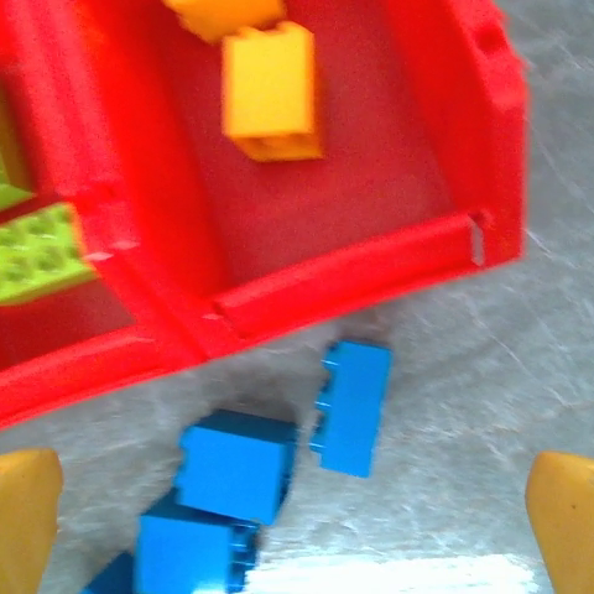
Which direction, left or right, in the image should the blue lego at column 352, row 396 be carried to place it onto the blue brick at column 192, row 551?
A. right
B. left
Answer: B
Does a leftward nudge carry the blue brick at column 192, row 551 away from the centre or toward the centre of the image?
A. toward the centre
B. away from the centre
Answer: B
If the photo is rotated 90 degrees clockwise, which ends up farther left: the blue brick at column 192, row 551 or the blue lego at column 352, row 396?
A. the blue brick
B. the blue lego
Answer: A
